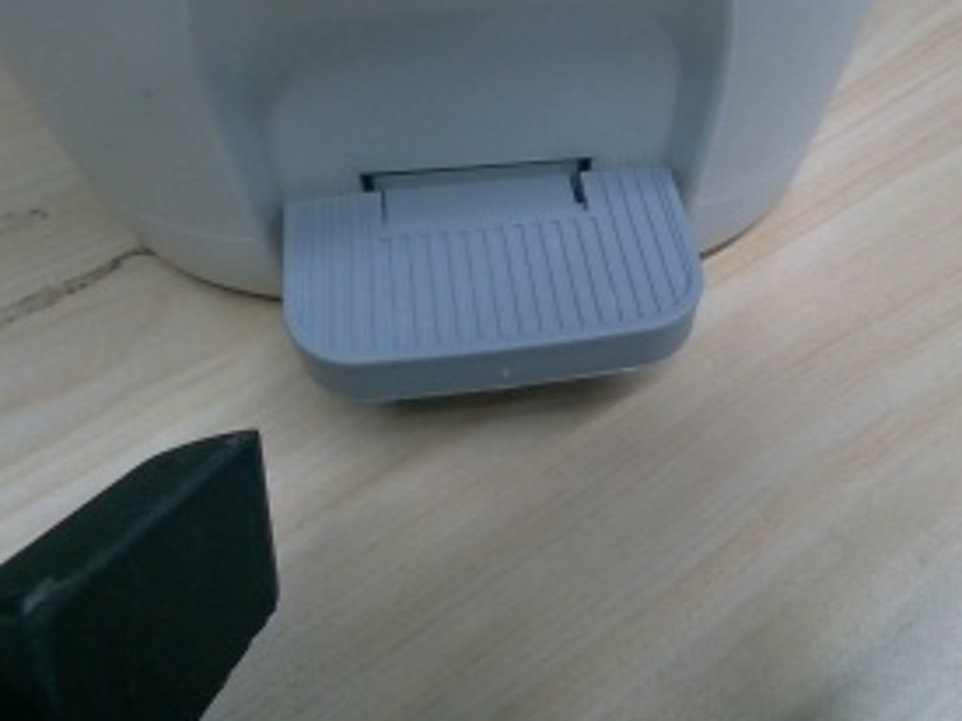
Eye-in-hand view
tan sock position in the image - tan sock not found
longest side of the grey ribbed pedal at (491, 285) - 67 millimeters
